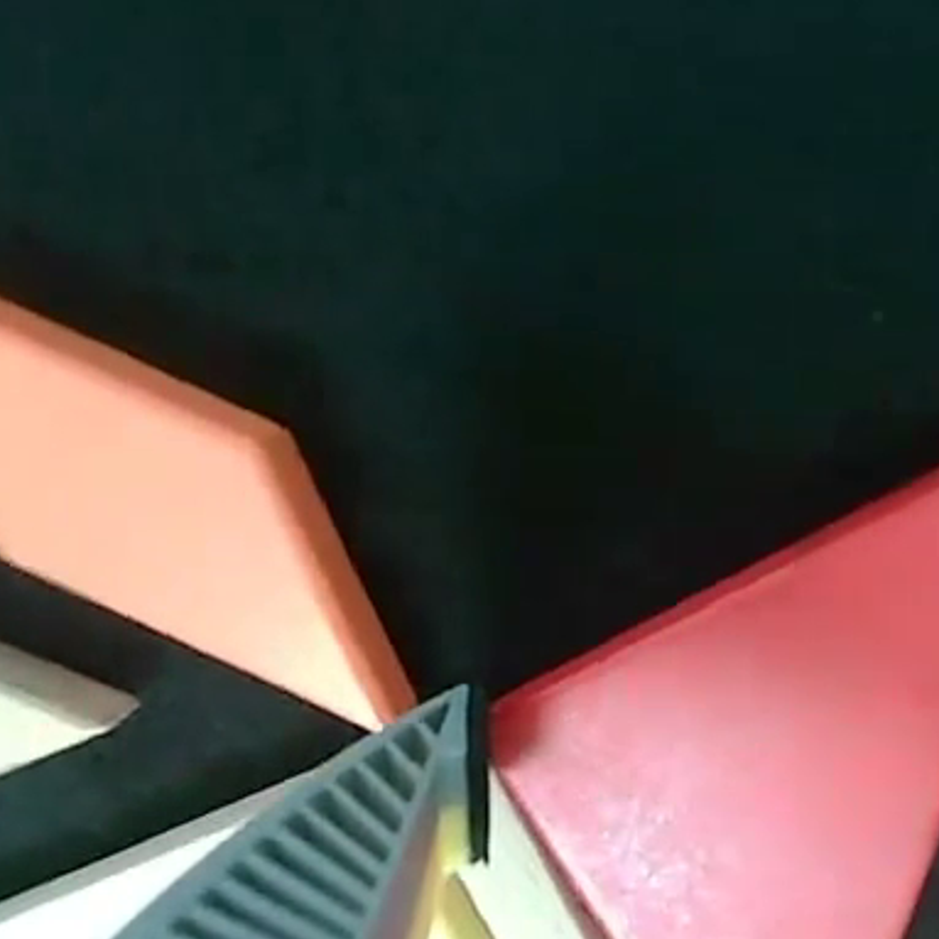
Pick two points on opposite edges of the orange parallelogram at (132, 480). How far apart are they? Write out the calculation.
Actual size ≈ 2.7 cm
Endpoints: (80, 593), (179, 380)
Apparent size = √((179 − 80)² + (593 − 380)²) = 235 px
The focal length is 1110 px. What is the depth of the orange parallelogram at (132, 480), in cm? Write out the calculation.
Distance = focal length × actual size ÷ apparent size = 1110 × 2.7 ÷ 235 = 12.8 cm
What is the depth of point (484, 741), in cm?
11.8
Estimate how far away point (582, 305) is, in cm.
11.1
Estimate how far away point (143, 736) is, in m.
0.138
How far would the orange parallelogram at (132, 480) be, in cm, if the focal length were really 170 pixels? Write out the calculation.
Distance = focal length × actual size ÷ apparent size = 170 × 2.7 ÷ 235 = 2.0 cm
